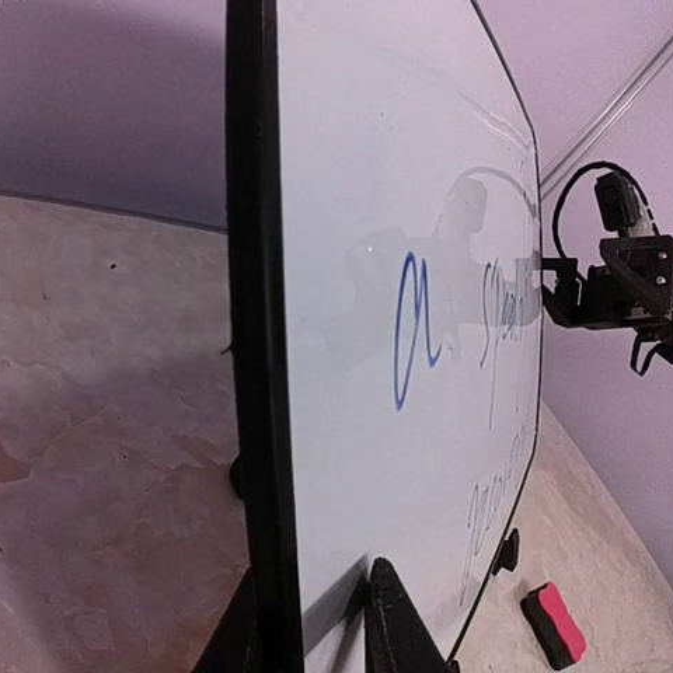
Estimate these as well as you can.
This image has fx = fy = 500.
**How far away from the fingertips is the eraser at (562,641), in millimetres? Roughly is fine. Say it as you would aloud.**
three hundred twenty millimetres

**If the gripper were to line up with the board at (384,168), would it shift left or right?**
right

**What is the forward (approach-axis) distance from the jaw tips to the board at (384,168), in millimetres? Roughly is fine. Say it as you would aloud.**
twenty-nine millimetres

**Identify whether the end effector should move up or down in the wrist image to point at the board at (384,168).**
up

